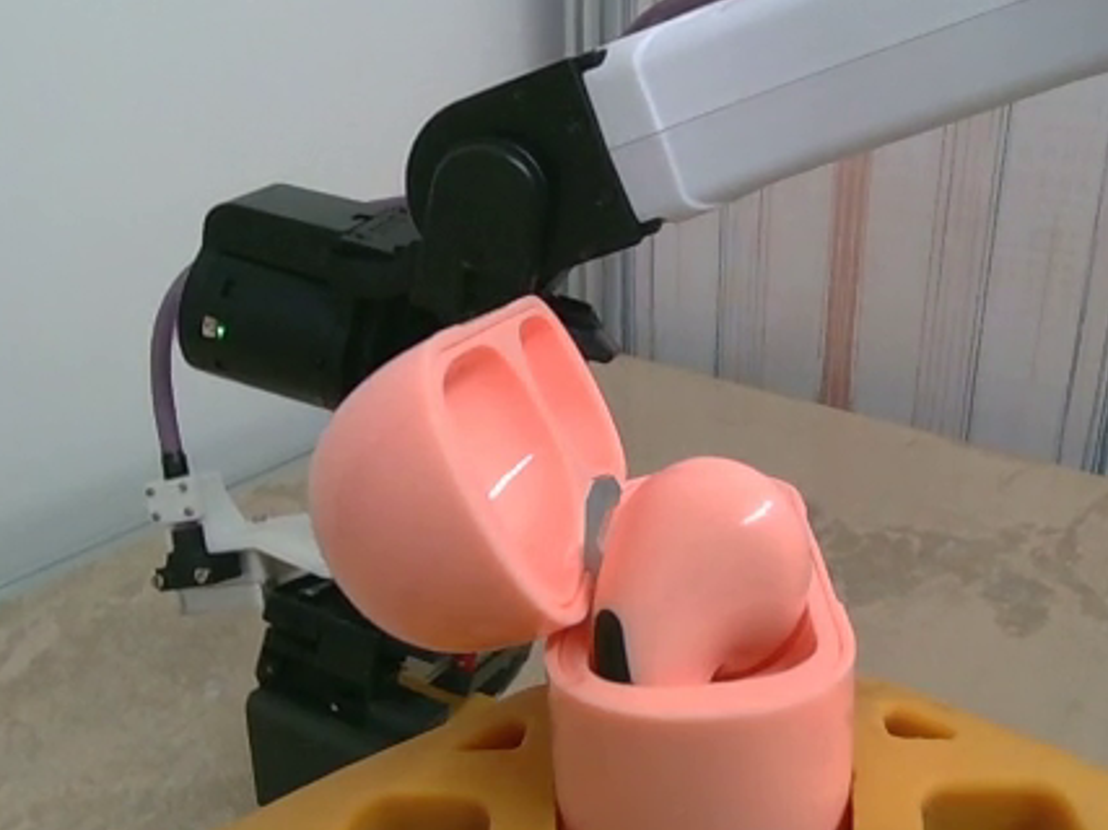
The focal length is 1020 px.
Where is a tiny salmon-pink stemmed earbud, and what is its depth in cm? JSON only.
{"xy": [707, 571], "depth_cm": 6.7}
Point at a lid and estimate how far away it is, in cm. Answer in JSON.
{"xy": [463, 455], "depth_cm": 6.5}
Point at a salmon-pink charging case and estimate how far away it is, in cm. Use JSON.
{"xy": [699, 797], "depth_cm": 6.0}
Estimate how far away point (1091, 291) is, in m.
0.746
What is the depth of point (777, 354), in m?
0.904
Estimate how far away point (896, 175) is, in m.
0.800
